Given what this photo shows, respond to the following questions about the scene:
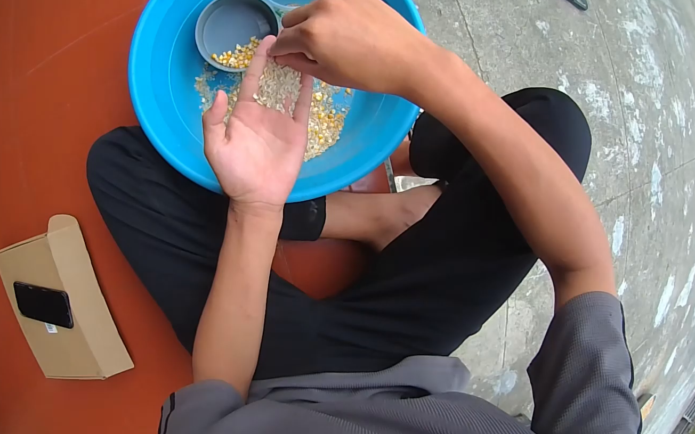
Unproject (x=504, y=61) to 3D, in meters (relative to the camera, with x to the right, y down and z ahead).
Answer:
(0.482, -0.460, 0.820)

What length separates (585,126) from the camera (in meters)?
0.294

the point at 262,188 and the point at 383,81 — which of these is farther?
the point at 262,188

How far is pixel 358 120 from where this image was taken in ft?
1.576

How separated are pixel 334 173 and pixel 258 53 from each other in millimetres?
168

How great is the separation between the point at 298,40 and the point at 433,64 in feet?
0.352

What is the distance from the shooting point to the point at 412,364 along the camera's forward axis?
15.72 inches

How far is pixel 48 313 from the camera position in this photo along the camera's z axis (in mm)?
394

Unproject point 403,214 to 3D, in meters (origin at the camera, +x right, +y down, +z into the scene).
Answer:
(0.087, -0.004, 0.498)

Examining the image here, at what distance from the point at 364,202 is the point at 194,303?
11.24 inches

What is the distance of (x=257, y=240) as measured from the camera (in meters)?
0.341

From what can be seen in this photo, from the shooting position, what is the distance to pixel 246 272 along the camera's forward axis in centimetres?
34.3

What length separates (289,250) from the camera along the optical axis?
54.3 cm

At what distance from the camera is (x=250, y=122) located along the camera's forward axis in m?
0.320

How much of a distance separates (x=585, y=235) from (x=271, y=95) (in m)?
0.337

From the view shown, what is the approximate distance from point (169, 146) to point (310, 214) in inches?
8.34

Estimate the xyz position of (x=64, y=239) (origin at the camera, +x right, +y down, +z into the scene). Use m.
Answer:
(-0.479, 0.037, 0.402)

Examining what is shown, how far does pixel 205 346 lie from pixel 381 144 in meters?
0.328

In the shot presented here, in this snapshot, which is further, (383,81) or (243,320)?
(243,320)

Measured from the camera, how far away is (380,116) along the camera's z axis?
43.7 cm
